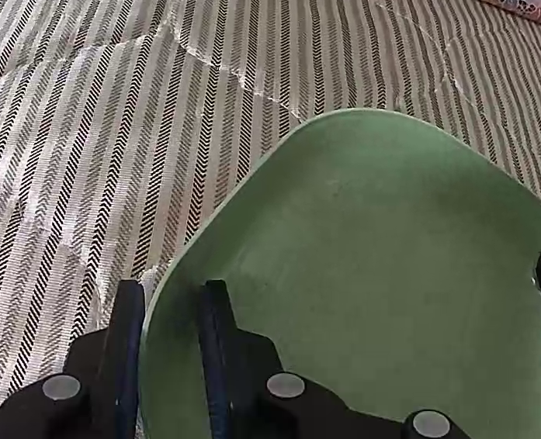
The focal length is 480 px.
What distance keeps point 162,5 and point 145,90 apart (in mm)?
56

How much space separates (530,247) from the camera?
0.159m

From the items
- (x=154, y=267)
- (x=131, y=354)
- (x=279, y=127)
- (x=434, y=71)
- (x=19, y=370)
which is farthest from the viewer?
(x=434, y=71)

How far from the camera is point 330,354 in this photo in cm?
15.0

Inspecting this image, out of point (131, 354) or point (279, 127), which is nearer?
point (131, 354)

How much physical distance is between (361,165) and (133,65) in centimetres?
10.6

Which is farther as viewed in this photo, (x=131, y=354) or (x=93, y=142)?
(x=93, y=142)

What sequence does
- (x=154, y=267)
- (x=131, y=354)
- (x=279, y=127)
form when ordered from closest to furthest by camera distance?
(x=131, y=354), (x=154, y=267), (x=279, y=127)

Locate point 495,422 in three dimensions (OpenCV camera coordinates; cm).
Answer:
(8.6, 7.4, 15.1)

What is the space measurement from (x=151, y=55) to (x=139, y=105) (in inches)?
1.12

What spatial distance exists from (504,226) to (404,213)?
40mm

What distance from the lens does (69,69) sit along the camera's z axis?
0.184 meters

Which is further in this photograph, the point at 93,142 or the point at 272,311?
the point at 93,142

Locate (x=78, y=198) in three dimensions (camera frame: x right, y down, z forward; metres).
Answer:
(-0.068, -0.007, 0.161)

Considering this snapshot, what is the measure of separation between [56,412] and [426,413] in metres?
0.065

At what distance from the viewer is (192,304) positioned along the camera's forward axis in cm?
12.3

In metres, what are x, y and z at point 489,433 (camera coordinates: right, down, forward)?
(0.083, 0.078, 0.149)

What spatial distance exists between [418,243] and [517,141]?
0.376 feet

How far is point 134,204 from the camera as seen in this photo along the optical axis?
166 millimetres

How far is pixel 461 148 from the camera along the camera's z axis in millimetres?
155

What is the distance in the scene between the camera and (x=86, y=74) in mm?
184

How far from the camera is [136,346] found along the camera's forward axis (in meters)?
0.094

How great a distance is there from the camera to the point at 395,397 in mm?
152
